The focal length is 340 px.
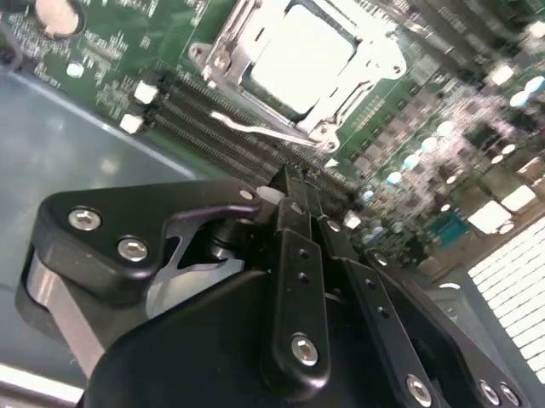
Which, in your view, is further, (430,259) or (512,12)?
(430,259)

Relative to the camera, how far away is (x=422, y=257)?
0.768 feet

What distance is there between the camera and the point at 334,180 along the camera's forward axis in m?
0.223

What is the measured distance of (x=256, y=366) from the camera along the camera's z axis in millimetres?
62

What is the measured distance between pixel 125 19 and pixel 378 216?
0.196 meters

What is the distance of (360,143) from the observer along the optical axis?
0.209 m

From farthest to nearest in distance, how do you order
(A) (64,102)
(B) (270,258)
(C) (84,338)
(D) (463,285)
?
(D) (463,285), (A) (64,102), (B) (270,258), (C) (84,338)

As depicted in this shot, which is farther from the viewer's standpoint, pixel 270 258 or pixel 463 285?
pixel 463 285

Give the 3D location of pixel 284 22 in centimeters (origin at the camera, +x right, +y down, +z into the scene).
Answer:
(0.7, -8.9, 16.6)

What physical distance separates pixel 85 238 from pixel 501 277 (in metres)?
0.222

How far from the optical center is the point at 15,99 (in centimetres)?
18.0

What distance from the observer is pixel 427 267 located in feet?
0.767

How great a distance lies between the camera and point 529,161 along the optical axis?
7.86 inches

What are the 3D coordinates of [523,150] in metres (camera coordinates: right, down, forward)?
(0.156, -0.032, 0.206)

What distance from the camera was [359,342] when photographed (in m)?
0.077

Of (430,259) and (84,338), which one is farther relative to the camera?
(430,259)

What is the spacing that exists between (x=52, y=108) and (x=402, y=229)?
0.237 metres

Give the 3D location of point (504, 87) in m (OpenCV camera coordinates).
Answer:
(0.132, -0.065, 0.189)

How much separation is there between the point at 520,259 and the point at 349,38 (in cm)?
15.9

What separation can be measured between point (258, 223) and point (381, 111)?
127 millimetres

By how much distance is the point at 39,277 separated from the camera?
7.0cm

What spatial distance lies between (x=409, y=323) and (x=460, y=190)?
15.7 cm

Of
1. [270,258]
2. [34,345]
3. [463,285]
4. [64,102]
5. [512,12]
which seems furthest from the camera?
[34,345]
